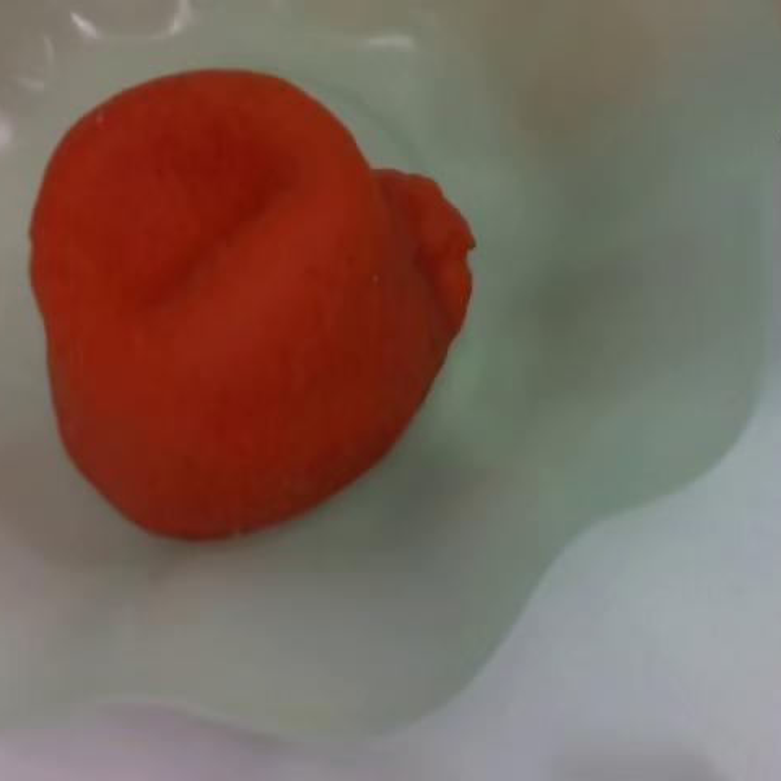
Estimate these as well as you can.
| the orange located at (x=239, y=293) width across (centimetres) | 7 |
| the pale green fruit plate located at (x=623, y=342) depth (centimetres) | 20 |
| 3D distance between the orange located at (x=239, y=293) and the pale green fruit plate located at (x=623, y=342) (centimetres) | 8 |
